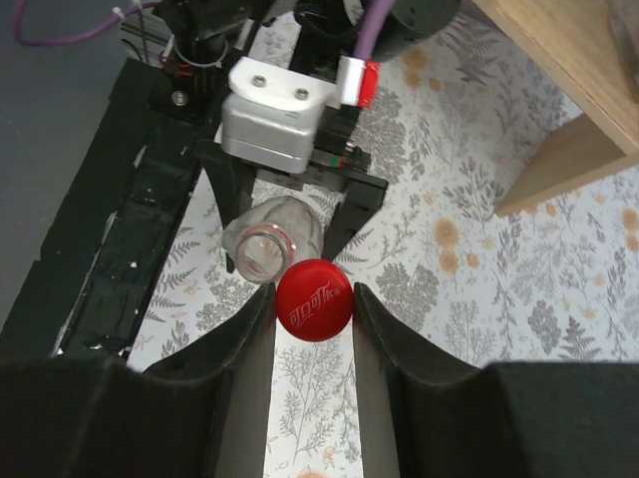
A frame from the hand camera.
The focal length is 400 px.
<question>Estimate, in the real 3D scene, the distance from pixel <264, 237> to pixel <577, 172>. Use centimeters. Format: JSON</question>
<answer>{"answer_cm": 42.5}</answer>
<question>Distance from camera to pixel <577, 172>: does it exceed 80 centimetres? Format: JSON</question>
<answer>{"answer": false}</answer>
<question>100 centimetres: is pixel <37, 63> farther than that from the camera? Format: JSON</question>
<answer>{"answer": false}</answer>
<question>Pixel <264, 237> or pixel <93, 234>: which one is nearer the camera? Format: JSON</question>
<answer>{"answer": "pixel <264, 237>"}</answer>
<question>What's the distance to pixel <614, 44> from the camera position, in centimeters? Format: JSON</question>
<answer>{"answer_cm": 40.1}</answer>
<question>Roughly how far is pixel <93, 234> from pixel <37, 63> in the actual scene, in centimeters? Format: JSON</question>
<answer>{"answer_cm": 22.0}</answer>
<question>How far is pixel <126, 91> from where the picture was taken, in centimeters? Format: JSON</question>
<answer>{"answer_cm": 48.0}</answer>
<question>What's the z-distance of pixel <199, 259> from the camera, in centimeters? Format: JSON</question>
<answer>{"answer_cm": 45.9}</answer>
